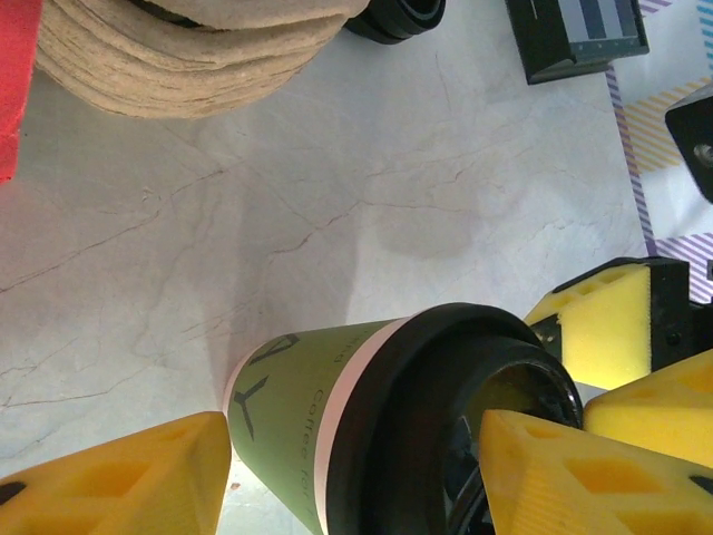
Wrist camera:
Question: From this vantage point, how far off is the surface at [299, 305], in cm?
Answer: 22 cm.

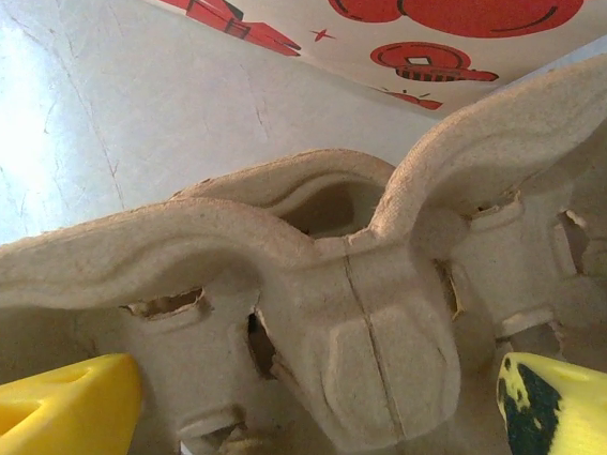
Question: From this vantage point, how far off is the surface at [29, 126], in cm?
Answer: 21 cm.

